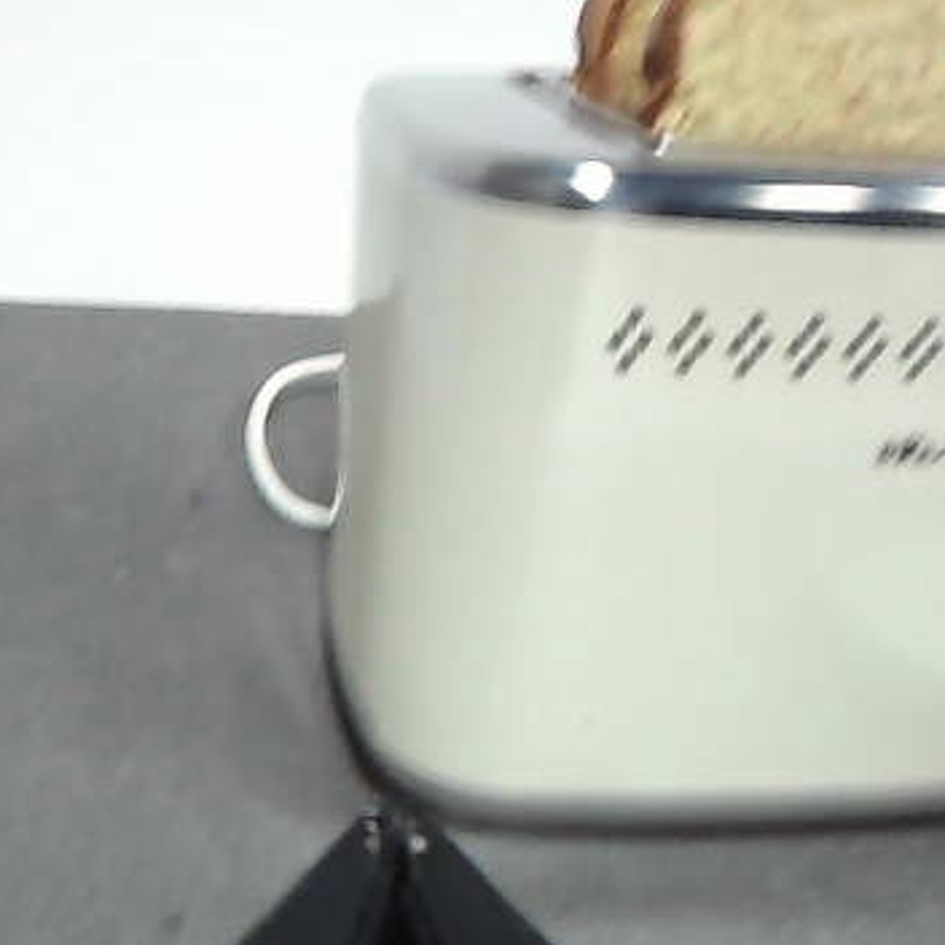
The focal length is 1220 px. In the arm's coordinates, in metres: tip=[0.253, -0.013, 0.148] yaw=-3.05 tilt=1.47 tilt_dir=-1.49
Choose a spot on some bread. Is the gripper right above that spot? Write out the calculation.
Bread: at (857, 55)
Spot straight below the gripper: below the picture
Error right in the picture ≈ 0.102 m
Error up in the picture ≈ 0.204 m
Picture right, in the arm's axes = (cos(yaw), sin(yaw)) = (cos(-3.05), sin(-3.05)) = (-0.996, -0.091)
Picture up, in the arm's axes = (-sin(yaw), cos(yaw)) = (0.091, -0.996)
Move = error right * picture right + error up * picture up = 0.102 * (-0.996, -0.091) + 0.204 * (0.091, -0.996) = (-0.083, -0.212) m
New position = tip + move = (0.253, -0.013) + (-0.083, -0.212) = (0.170, -0.225) m
Length of the move = sqrt((-0.083)^2 + (-0.212)^2) = 0.228 m
Lined up (within 0.02 m)? 0.228 >= 0.02, so no
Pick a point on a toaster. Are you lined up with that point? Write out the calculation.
Toaster: at (777, 465)
Spot straight below the gripper: below the picture
Error right in the picture ≈ 0.090 m
Error up in the picture ≈ 0.158 m
Picture right, in the arm's axes = (cos(yaw), sin(yaw)) = (cos(-3.05), sin(-3.05)) = (-0.996, -0.091)
Picture up, in the arm's axes = (-sin(yaw), cos(yaw)) = (0.091, -0.996)
Move = error right * picture right + error up * picture up = 0.090 * (-0.996, -0.091) + 0.158 * (0.091, -0.996) = (-0.075, -0.166) m
New position = tip + move = (0.253, -0.013) + (-0.075, -0.166) = (0.178, -0.179) m
Length of the move = sqrt((-0.075)^2 + (-0.166)^2) = 0.182 m
Lined up (within 0.02 m)? 0.182 >= 0.02, so no
